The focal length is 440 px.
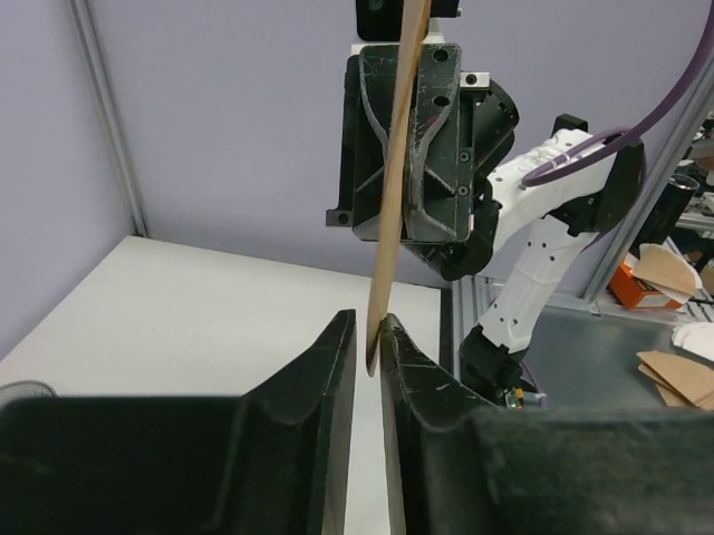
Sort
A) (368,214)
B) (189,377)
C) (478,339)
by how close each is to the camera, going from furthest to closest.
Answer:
(189,377) > (478,339) > (368,214)

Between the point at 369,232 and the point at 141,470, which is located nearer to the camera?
the point at 141,470

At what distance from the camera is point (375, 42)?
25.3cm

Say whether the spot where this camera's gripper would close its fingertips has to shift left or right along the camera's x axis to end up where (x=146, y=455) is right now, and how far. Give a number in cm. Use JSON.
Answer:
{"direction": "left", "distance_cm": 1.7}

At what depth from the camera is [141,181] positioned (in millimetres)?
944

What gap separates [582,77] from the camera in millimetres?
698

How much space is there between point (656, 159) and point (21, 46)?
1.038 metres

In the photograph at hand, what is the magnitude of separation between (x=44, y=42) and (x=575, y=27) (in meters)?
0.834

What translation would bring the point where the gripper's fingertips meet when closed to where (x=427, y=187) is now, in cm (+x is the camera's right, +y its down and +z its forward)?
(3.0, -5.8, 6.1)

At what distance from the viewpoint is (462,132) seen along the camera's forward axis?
0.240 metres

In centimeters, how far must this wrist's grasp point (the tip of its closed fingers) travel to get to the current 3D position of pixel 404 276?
85.0

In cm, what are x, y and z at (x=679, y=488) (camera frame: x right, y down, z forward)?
(2.2, 1.5, 3.0)

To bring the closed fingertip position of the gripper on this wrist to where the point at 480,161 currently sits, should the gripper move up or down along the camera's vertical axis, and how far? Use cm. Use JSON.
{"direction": "up", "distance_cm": 9.6}

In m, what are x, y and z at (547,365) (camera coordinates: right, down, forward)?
(0.337, 0.177, 0.792)

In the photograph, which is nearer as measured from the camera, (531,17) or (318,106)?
(531,17)

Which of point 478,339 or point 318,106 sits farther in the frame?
point 318,106

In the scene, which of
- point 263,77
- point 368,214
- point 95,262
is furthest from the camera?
point 95,262

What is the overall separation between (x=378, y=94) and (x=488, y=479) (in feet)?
0.667

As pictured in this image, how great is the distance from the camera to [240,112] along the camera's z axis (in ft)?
2.681

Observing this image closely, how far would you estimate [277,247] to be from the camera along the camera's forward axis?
100.1 centimetres

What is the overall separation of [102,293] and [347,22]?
0.662 metres

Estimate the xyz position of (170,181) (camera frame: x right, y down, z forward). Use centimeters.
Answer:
(-41.5, -18.8, 93.5)

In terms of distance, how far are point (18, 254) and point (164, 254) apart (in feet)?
0.876

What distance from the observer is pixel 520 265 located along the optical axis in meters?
0.576

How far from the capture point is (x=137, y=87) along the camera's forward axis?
2.670 feet

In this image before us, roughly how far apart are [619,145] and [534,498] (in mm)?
468

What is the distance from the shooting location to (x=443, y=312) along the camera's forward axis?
2.912 feet
